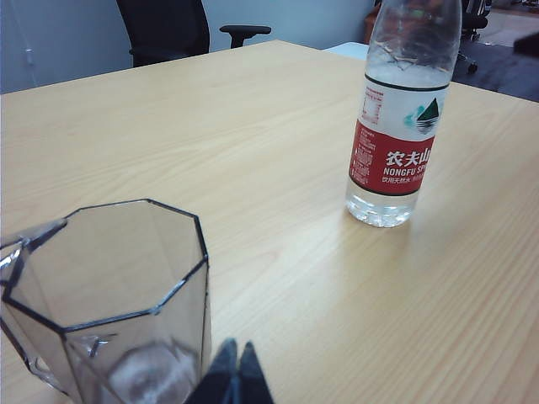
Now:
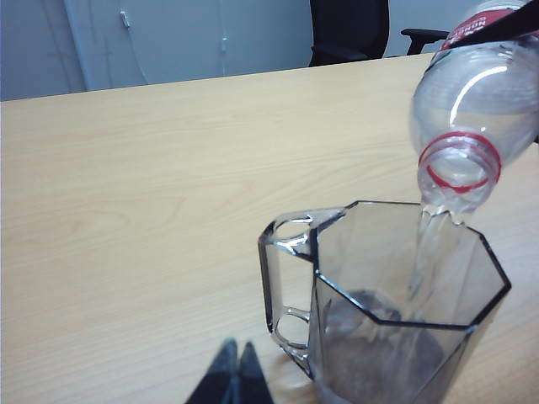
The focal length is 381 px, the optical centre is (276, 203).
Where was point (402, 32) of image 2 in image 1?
[220, 29]
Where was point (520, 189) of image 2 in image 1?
[303, 163]
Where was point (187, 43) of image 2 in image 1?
out of view
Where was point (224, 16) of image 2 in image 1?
[23, 25]
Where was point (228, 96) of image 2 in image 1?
[12, 114]
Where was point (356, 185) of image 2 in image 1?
[154, 187]
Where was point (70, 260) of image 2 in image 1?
out of view
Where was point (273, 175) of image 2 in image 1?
[61, 194]
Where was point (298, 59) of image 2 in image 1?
[122, 64]
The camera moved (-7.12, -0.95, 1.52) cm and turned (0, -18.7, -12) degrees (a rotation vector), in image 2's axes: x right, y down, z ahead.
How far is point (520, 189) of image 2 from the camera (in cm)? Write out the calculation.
In image 1: (303, 163)
Lens distortion: small
Corrected for the turn = (303, 163) rotated by (0, 18.7, 12) degrees = (444, 180)
Disparity in x = 444 - 520 = -76 px
Pixels from centre = 444 - 276 = 168 px
Depth = (focal length * move right - pixels from centre * move ahead) / disparity = (381 * (-7.12) - 168 * 1.52) / (-76) = (-2712.72 - 255.36) / (-76) = -2968.08 / (-76) = 39.1 cm
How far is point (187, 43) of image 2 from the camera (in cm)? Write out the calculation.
In image 1: out of view, so can't triangulate
Depth by eye: about 174.7 cm
